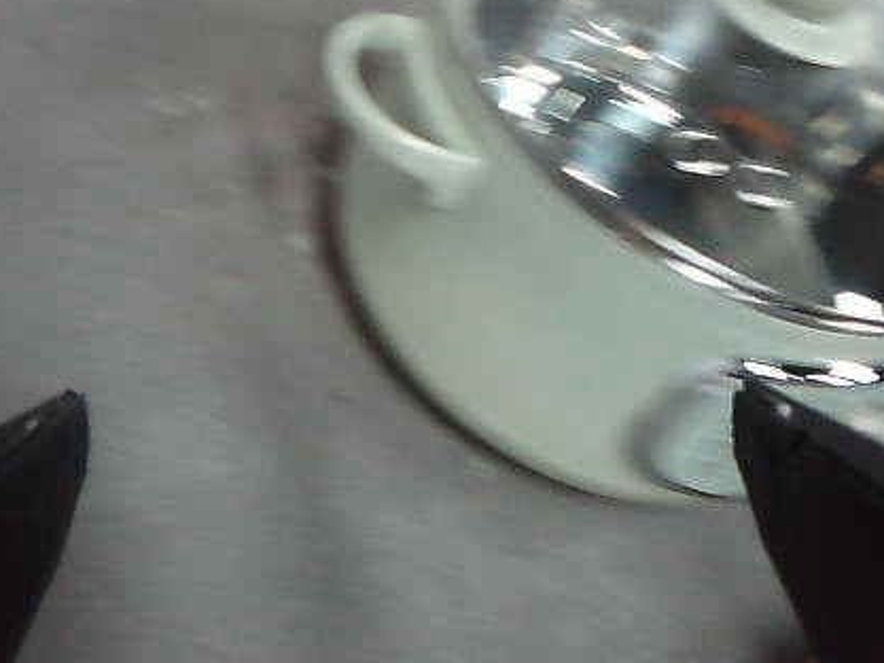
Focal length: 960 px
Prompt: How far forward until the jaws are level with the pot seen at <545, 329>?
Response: Looks like 0.161 metres.

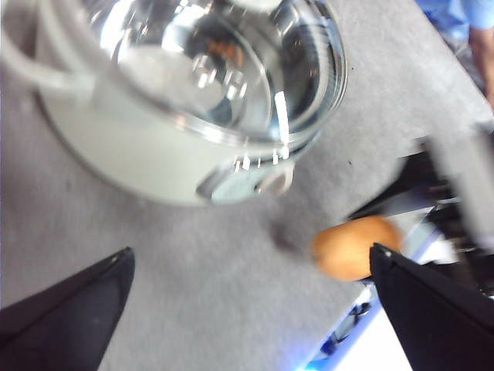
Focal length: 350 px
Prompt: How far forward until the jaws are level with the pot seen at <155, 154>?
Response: Looks like 0.120 metres.

